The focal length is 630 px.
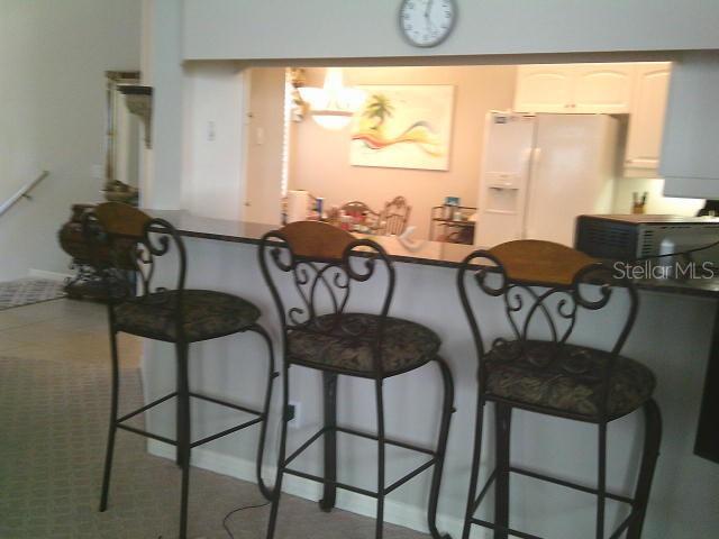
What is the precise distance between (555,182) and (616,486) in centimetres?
265

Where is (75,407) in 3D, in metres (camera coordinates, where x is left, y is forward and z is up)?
(1.46, 3.23, -0.71)

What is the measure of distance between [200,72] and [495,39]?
1.38 meters

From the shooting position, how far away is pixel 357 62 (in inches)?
104

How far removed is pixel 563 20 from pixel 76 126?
4859 mm

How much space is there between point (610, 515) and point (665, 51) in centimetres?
154

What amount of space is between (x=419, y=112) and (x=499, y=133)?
144cm

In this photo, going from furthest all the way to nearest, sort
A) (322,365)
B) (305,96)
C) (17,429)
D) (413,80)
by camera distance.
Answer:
(413,80) → (305,96) → (17,429) → (322,365)

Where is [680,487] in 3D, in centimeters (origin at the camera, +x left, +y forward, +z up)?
(-99, 194, -67)

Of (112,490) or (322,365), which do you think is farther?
(112,490)

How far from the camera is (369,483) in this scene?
7.83 ft

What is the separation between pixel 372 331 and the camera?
197 centimetres

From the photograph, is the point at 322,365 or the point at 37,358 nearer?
the point at 322,365

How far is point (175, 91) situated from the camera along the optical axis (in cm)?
285

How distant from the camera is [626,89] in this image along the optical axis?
13.7 ft

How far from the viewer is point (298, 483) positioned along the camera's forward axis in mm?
2516

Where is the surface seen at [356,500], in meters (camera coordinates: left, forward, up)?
(0.01, 2.41, -0.89)

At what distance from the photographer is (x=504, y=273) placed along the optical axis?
1597 mm

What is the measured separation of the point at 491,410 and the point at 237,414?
109 cm

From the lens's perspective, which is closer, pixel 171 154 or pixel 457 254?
pixel 457 254

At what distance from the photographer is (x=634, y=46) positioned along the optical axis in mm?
2102

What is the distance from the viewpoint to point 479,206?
15.0 feet

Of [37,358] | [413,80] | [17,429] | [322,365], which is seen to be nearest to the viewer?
[322,365]
